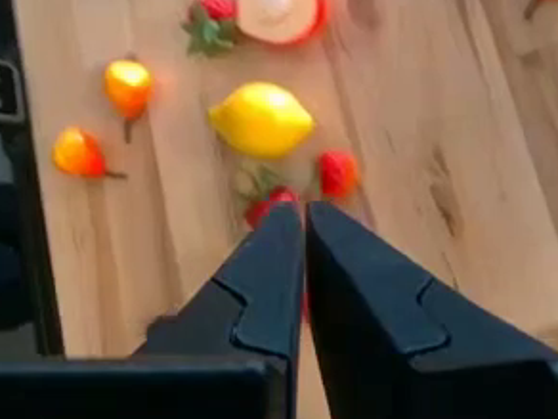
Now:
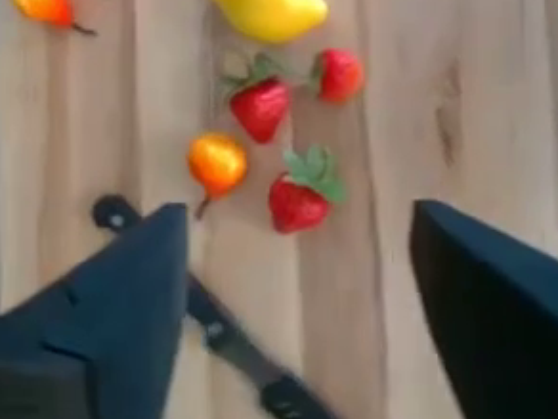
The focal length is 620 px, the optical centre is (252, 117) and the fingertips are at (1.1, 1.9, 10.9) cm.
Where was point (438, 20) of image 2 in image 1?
[414, 108]
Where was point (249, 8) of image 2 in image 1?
[245, 132]
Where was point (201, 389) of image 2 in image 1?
out of view
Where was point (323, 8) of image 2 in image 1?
[309, 119]
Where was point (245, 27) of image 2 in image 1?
[246, 148]
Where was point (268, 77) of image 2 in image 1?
[274, 188]
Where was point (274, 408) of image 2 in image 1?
out of view
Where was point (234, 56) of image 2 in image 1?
[242, 175]
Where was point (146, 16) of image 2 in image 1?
[164, 153]
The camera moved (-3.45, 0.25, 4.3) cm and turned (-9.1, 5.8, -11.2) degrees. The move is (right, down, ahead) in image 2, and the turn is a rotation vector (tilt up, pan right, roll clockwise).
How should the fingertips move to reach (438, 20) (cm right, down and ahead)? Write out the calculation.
Match in image 1: (414, 108)
Lens distortion: small
With the camera's turn undone = (414, 108) rotated by (9.1, -5.8, 11.2) degrees = (358, 36)
Parallax in x = 358 - 438 = -80 px
Pixels from centre = 358 - 252 = 106 px
Depth = (focal length * move right - pixels from centre * move ahead) / parallax = (620 * (-3.45) - 106 * 4.3) / (-80) = (-2139 - 455.8) / (-80) = -2594.8 / (-80) = 32.4 cm
Right of the camera = (x - centre x) * depth / focal length = (438 - 252) * 32.4 / 620 = 9.7 cm
Down from the camera = (y - centre y) * depth / focal length = (20 - 117) * 32.4 / 620 = -5.1 cm
From the fingertips = (right, down, depth) - fingertips = (9.7, -5.1, 32.4) - (1.1, 1.9, 10.9) = (8.6, -7.0, 21.5) cm
Between the fingers? no
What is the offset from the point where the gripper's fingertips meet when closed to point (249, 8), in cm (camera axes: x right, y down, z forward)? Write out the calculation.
Match in image 1: (245, 132)
Lens distortion: small
With the camera's turn undone = (245, 132) rotated by (9.1, -5.8, 11.2) degrees = (189, 25)
Parallax in x = 189 - 249 = -60 px
Pixels from centre = 189 - 252 = -63 px
Depth = (focal length * move right - pixels from centre * move ahead) / parallax = (620 * (-3.45) - (-63) * 4.3) / (-60) = (-2139 - (-270.9)) / (-60) = -1868.1 / (-60) = 31.1 cm
Right of the camera = (x - centre x) * depth / focal length = (249 - 252) * 31.1 / 620 = -0.2 cm
Down from the camera = (y - centre y) * depth / focal length = (8 - 117) * 31.1 / 620 = -5.5 cm
From the fingertips = (right, down, depth) - fingertips = (-0.2, -5.5, 31.1) - (1.1, 1.9, 10.9) = (-1.3, -7.4, 20.2) cm
Between the fingers? no
